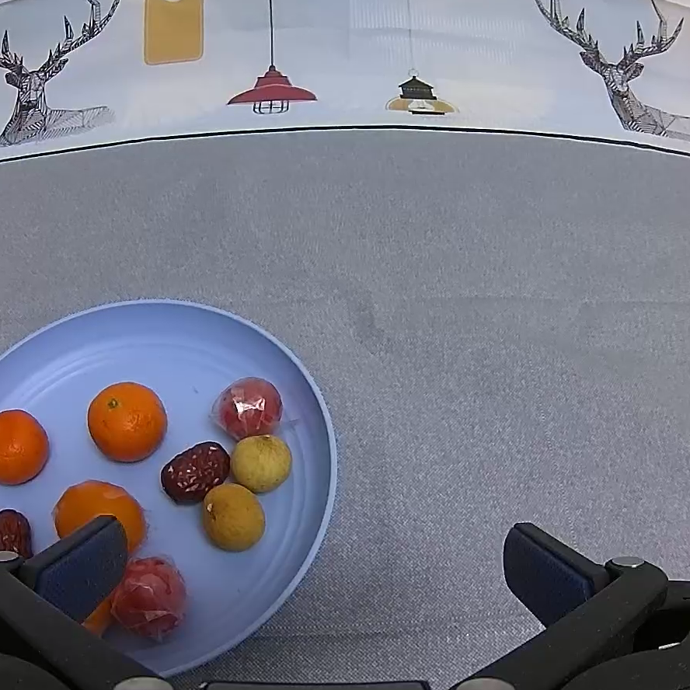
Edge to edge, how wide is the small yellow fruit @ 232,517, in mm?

25

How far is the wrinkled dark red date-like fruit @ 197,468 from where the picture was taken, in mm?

251

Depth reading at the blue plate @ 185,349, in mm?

303

